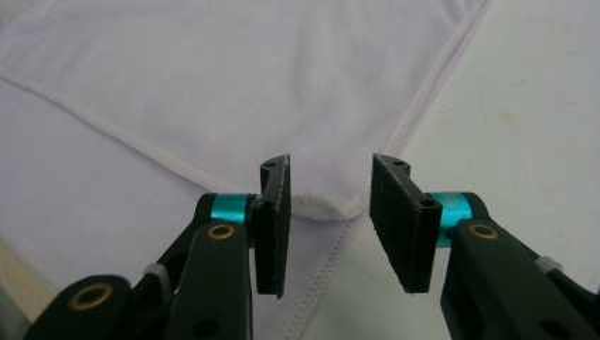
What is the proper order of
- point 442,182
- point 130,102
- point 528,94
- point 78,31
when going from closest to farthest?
point 442,182
point 528,94
point 130,102
point 78,31

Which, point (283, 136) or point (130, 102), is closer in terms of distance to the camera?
point (283, 136)

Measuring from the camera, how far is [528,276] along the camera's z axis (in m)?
0.052

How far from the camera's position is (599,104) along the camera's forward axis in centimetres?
16.4

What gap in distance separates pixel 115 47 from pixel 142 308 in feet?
0.836

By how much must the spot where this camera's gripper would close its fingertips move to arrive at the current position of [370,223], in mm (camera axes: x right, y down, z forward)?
(23, 18, 26)

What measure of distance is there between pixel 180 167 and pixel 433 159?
13.3 centimetres

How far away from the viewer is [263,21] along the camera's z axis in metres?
0.244

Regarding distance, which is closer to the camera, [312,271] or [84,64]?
[312,271]

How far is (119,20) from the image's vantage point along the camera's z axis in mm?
270

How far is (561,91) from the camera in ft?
0.563

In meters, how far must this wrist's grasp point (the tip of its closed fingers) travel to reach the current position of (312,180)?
0.042

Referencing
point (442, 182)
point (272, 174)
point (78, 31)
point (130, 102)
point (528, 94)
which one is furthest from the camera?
point (78, 31)

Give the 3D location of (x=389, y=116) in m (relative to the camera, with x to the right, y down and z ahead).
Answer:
(0.051, -0.030, 0.173)

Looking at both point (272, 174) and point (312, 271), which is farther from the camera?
point (312, 271)

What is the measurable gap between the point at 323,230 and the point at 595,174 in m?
0.127

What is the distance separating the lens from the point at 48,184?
6.68 inches

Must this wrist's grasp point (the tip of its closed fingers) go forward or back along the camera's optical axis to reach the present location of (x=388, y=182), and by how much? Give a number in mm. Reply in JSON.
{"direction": "back", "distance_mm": 27}

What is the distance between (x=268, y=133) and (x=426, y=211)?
121 mm

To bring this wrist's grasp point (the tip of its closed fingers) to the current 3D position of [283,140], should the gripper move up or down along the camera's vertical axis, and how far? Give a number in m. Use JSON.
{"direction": "up", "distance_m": 0.022}

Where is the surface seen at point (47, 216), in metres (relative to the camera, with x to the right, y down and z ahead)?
(-0.130, 0.024, 0.158)

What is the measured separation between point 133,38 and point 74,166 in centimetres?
12.9

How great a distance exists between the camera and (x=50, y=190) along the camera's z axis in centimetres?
16.7

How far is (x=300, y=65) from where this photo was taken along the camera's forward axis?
0.207 metres

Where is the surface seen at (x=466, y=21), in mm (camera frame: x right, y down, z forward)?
(119, -105, 217)

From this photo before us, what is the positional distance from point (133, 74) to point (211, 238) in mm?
203

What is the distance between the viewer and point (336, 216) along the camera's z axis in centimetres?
14.2
